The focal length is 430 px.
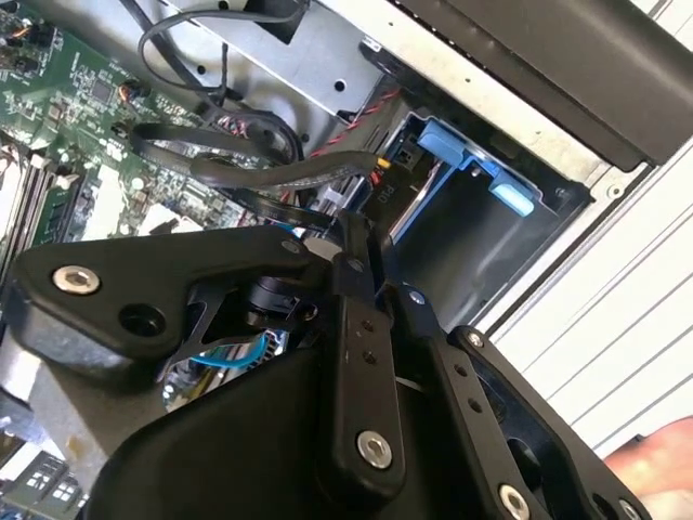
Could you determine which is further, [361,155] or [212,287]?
[361,155]

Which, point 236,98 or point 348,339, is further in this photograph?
point 236,98

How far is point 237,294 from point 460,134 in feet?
0.313

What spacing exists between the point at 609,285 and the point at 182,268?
1.119ft

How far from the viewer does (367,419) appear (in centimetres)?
7.1

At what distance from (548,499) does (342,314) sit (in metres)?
0.057

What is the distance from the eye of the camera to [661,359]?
1.161ft

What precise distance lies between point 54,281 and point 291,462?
0.048 meters

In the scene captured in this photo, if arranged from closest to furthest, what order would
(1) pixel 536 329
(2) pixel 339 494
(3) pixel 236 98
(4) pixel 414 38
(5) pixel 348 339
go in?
(2) pixel 339 494 → (5) pixel 348 339 → (4) pixel 414 38 → (3) pixel 236 98 → (1) pixel 536 329

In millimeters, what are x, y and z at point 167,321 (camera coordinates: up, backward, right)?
(-11, -73, -30)

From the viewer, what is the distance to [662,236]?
1.018 feet

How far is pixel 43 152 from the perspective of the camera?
0.302 meters

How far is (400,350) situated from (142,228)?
0.270 metres

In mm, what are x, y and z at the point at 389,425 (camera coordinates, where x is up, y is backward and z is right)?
(-28, -72, 7)

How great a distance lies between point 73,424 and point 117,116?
0.283 metres

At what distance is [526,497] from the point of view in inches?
2.70

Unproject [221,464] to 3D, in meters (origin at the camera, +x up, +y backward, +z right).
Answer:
(-0.029, -0.060, -0.018)

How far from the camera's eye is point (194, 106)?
0.946ft

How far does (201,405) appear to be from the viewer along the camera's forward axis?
68 mm

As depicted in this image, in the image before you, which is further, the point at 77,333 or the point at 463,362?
the point at 463,362

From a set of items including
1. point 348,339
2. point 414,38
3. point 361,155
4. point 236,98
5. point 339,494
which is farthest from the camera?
point 236,98

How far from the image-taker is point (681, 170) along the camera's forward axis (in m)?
0.291

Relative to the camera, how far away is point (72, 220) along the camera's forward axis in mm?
326
